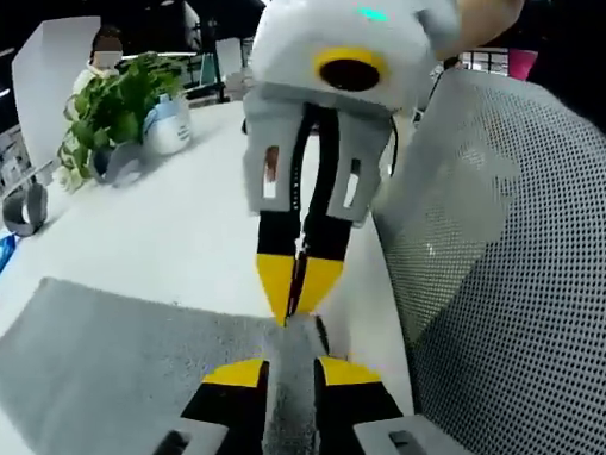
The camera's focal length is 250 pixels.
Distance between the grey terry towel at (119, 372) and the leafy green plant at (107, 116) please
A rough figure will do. 57 centimetres
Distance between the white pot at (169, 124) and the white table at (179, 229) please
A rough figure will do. 39 centimetres
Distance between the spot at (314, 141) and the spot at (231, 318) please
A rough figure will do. 46 centimetres
